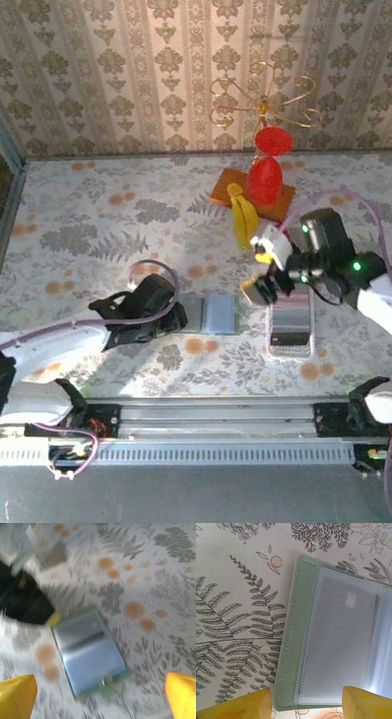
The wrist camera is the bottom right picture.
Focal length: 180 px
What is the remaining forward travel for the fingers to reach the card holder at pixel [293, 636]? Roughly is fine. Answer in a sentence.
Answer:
The card holder at pixel [293, 636] lies ahead of the gripper tips, along the gripper axis, by 3 cm.
